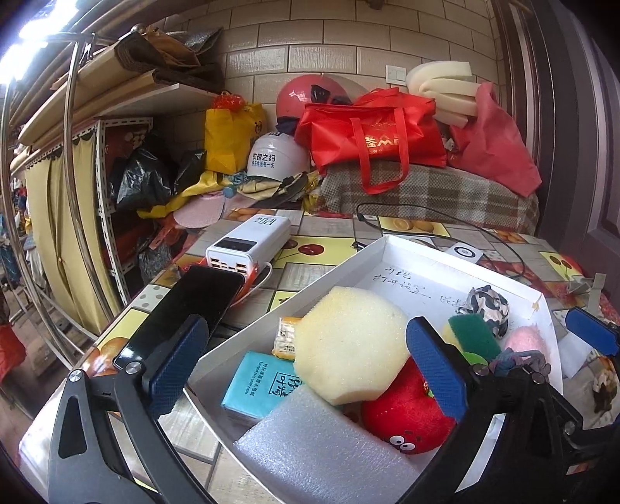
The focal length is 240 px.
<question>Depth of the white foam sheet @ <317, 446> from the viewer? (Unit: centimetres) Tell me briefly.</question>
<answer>Seen from the camera, the white foam sheet @ <317, 446> lies at a depth of 8.6 cm.</answer>
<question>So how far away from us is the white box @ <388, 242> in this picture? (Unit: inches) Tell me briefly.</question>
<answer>The white box @ <388, 242> lies at roughly 12.1 in from the camera.</answer>
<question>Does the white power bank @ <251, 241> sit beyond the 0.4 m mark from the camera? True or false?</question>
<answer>false</answer>
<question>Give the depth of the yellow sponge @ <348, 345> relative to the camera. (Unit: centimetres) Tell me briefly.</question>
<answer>From the lens, the yellow sponge @ <348, 345> is about 11.2 cm away.</answer>
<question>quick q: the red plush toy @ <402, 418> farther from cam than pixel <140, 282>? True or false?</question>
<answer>false</answer>
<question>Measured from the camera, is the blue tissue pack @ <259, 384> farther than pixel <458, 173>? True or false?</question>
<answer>false</answer>
